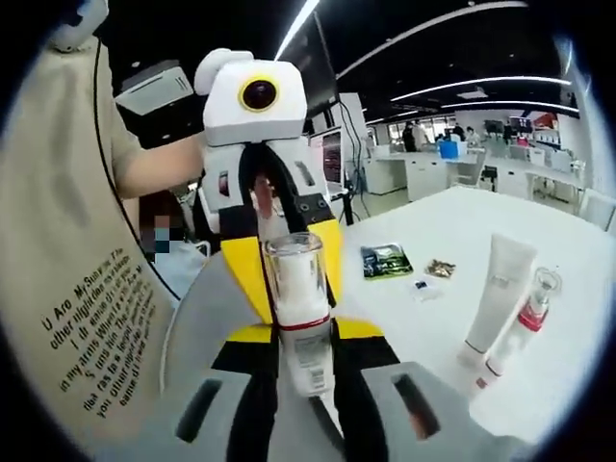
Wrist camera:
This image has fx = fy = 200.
Q: Tell me the distance from the camera to the spot at (346, 75). In centimeters, please.
A: about 333.5 cm
Q: Compute the depth of the spot at (361, 332) in camera coordinates. In centimeters, please.
A: about 8.9 cm
Q: If I'm looking through this camera, how far away is the spot at (453, 338) (centimeters)?
A: about 22.3 cm
Q: Which is nearer to the camera, would you say: the spot at (451, 346) or the spot at (261, 367)?
A: the spot at (261, 367)
